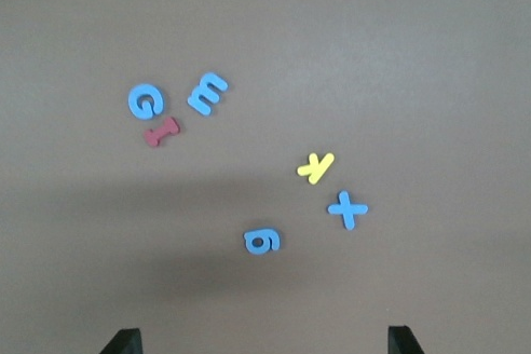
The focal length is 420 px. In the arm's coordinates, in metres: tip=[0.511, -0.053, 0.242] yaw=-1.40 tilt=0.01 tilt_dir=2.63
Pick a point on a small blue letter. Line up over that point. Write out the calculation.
Small blue letter: pixel (144, 110)
Where the gripper would land: (281, 213)
Offset right in the image ≈ -0.125 m
Offset up in the image ≈ 0.100 m
Image right, in the arm's axes = (cos(yaw), sin(yaw)) = (cos(-1.40), sin(-1.40)) = (0.170, -0.985)
Image up, in the arm's axes = (-sin(yaw), cos(yaw)) = (0.985, 0.170)
Move = offset right × image right + offset up × image up = -0.125 × (0.170, -0.985) + 0.100 × (0.985, 0.170) = (0.077, 0.140) m
Goal = tip + move = (0.511, -0.053) + (0.077, 0.140) = (0.588, 0.087) m
Length of the move = √(0.077² + 0.140²) = 0.160 m
Lined up before the move (within 0.02 m)? 0.160 ≥ 0.02, so no
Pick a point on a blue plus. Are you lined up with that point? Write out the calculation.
Blue plus: pixel (345, 207)
Where the gripper would land: (281, 213)
Offset right in the image ≈ 0.061 m
Offset up in the image ≈ 0.006 m
Image right, in the arm's axes = (cos(yaw), sin(yaw)) = (cos(-1.40), sin(-1.40)) = (0.170, -0.985)
Image up, in the arm's axes = (-sin(yaw), cos(yaw)) = (0.985, 0.170)
Move = offset right × image right + offset up × image up = 0.061 × (0.170, -0.985) + 0.006 × (0.985, 0.170) = (0.016, -0.059) m
Goal = tip + move = (0.511, -0.053) + (0.016, -0.059) = (0.527, -0.112) m
Length of the move = √(0.016² + (-0.059)²) = 0.061 m
Lined up (within 0.02 m)? 0.061 ≥ 0.02, so no
